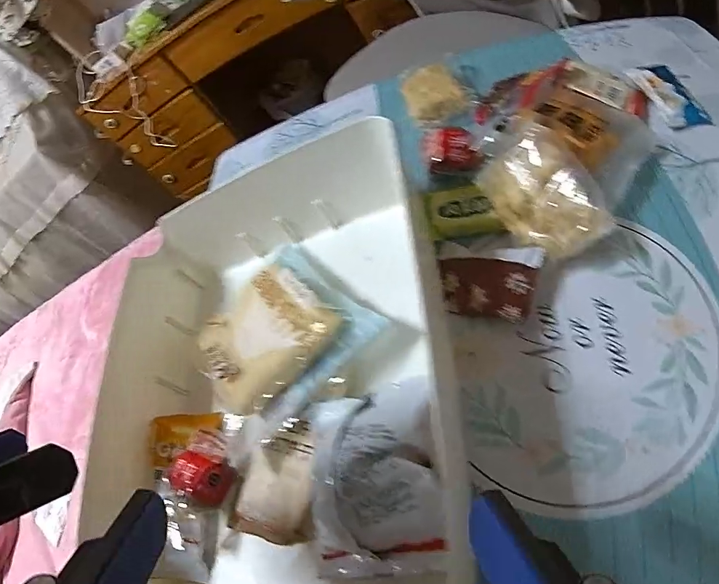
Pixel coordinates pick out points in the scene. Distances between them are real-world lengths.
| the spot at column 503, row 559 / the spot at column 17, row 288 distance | 1957mm |
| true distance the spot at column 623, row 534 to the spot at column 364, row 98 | 473mm |
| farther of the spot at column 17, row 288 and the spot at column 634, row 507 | the spot at column 17, row 288 |
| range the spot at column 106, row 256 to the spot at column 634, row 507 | 1672mm |
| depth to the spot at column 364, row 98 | 478mm |
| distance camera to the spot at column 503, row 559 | 85mm |
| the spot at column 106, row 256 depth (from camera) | 1445mm |
